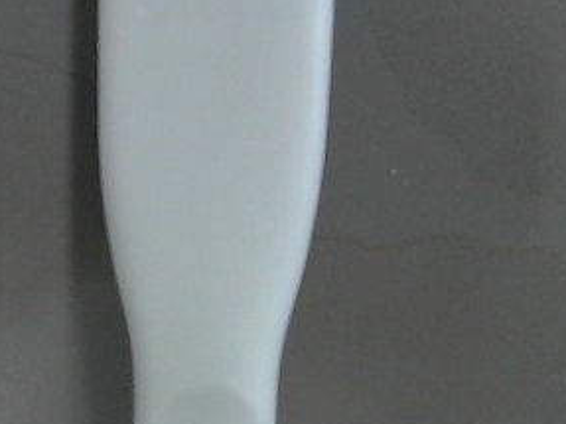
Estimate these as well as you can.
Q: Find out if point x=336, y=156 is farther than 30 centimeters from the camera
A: no
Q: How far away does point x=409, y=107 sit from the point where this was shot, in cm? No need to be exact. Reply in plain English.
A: 21 centimeters, roughly.
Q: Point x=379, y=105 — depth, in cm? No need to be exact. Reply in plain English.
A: The depth is 21 centimeters.
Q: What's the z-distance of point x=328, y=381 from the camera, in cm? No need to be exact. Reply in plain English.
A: About 21 centimeters from the camera.
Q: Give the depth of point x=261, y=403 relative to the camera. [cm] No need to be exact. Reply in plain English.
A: It's roughly 17 centimeters from the lens.
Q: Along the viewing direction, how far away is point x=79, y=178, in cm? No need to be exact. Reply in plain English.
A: About 20 centimeters from the camera.
